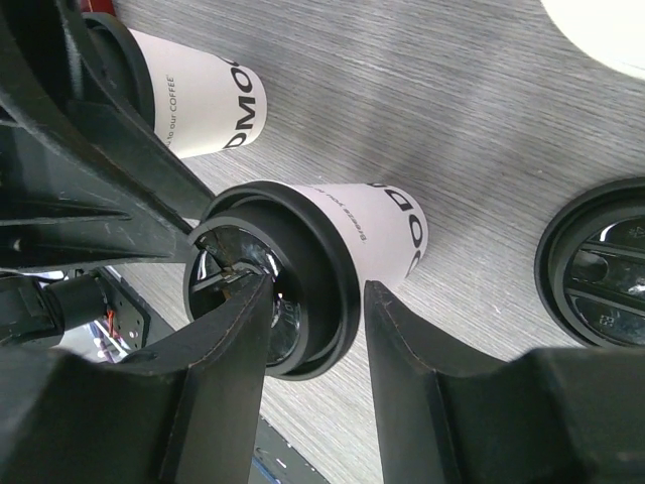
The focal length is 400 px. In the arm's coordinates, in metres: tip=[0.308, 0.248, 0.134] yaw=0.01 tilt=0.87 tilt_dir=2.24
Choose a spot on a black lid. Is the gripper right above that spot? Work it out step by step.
Black lid: pixel (590, 259)
Where the gripper would land: (316, 289)
Offset right in the image ≈ 0.082 m
Offset up in the image ≈ 0.003 m
Image right, in the arm's axes = (cos(yaw), sin(yaw)) = (cos(0.01), sin(0.01)) = (1.000, 0.010)
Image up, in the arm's axes = (-sin(yaw), cos(yaw)) = (-0.010, 1.000)
Move = offset right × image right + offset up × image up = 0.082 × (1.000, 0.010) + 0.003 × (-0.010, 1.000) = (0.082, 0.004) m
Target = tip + move = (0.308, 0.248) + (0.082, 0.004) = (0.390, 0.252) m
Length of the move = √(0.082² + 0.004²) = 0.082 m
Lined up (within 0.02 m)? 0.082 ≥ 0.02, so no
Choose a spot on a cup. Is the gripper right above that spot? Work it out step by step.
Cup: pixel (203, 101)
Where the gripper would land: (316, 289)
Offset right in the image ≈ -0.126 m
Offset up in the image ≈ 0.081 m
Image right, in the arm's axes = (cos(yaw), sin(yaw)) = (cos(0.01), sin(0.01)) = (1.000, 0.010)
Image up, in the arm's axes = (-sin(yaw), cos(yaw)) = (-0.010, 1.000)
Move = offset right × image right + offset up × image up = -0.126 × (1.000, 0.010) + 0.081 × (-0.010, 1.000) = (-0.127, 0.080) m
Target = tip + move = (0.308, 0.248) + (-0.127, 0.080) = (0.181, 0.328) m
Length of the move = √((-0.127)² + 0.080²) = 0.150 m
Lined up (within 0.02 m)? 0.150 ≥ 0.02, so no
